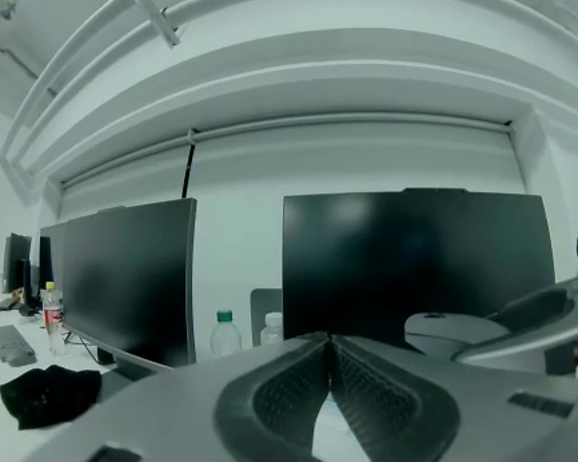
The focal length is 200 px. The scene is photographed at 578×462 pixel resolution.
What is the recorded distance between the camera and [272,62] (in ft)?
2.583

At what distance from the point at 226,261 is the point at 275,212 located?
29.6 cm

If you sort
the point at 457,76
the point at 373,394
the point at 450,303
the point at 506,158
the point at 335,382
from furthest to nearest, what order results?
1. the point at 506,158
2. the point at 457,76
3. the point at 450,303
4. the point at 335,382
5. the point at 373,394

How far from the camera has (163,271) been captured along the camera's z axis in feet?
1.101

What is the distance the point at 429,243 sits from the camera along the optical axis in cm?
26.2

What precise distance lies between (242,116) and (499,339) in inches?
44.37

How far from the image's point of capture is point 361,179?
0.790m

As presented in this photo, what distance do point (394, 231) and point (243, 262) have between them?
67.7 centimetres

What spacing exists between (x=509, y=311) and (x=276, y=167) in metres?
0.900

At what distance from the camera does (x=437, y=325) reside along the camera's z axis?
0.373 ft

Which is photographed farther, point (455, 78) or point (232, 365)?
point (455, 78)

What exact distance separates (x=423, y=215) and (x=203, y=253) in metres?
0.877

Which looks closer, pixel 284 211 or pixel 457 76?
pixel 284 211

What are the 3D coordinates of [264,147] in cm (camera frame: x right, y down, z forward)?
(-12.0, -39.3, 93.0)

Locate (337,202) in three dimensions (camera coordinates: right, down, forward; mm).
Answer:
(76, -47, 314)

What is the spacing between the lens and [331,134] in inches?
33.87

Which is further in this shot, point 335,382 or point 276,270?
point 276,270

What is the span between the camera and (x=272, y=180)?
885mm

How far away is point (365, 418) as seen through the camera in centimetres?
6.2

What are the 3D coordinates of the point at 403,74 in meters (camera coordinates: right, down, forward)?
(0.432, -0.653, 0.616)

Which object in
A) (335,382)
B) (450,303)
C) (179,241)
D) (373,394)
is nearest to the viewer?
(373,394)

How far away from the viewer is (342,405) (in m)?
0.081

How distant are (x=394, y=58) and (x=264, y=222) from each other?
0.941 meters
